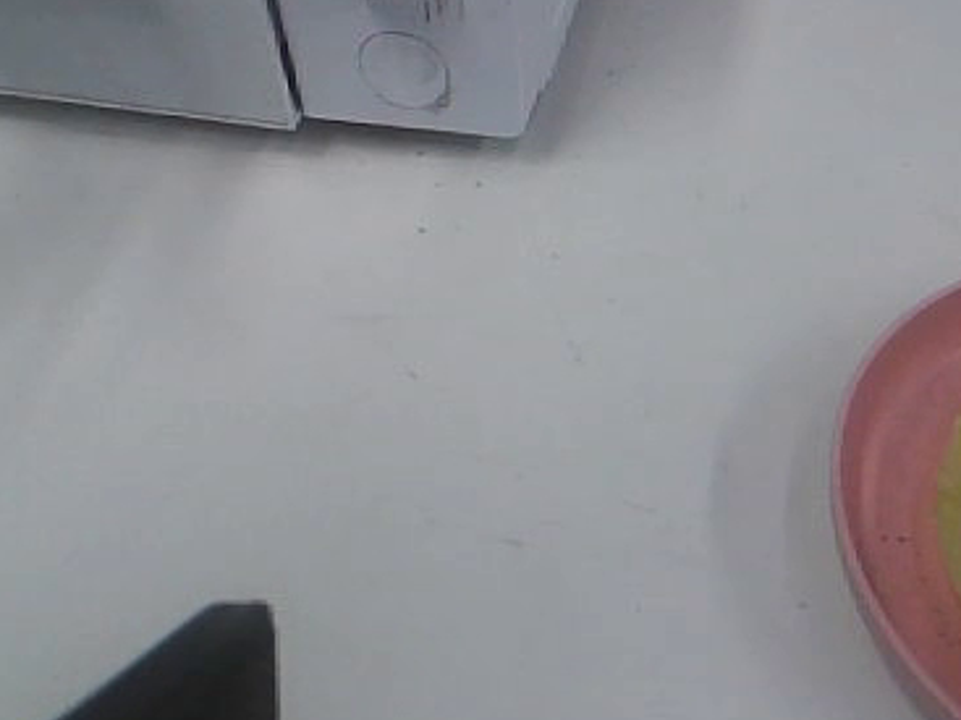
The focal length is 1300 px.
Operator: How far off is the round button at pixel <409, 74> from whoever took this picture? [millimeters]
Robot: 514
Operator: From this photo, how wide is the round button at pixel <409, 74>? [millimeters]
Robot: 35
